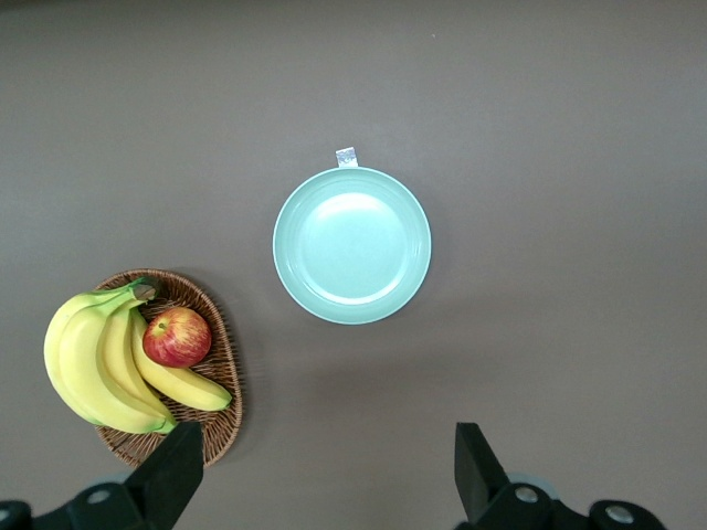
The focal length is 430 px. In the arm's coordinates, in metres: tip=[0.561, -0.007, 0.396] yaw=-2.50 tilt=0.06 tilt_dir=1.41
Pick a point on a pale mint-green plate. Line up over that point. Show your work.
Pale mint-green plate: at (351, 240)
Where the gripper would land: (361, 279)
Offset right in the picture ≈ -0.012 m
Offset up in the picture ≈ 0.050 m
Picture right, in the arm's axes = (cos(yaw), sin(yaw)) = (cos(-2.50), sin(-2.50)) = (-0.801, -0.598)
Picture up, in the arm's axes = (-sin(yaw), cos(yaw)) = (0.598, -0.801)
Move = offset right × picture right + offset up × picture up = -0.012 × (-0.801, -0.598) + 0.050 × (0.598, -0.801) = (0.040, -0.033) m
Goal = tip + move = (0.561, -0.007) + (0.040, -0.033) = (0.601, -0.040) m
Length of the move = √(0.040² + (-0.033)²) = 0.052 m
Lined up before the move (within 0.02 m)? 0.052 ≥ 0.02, so no
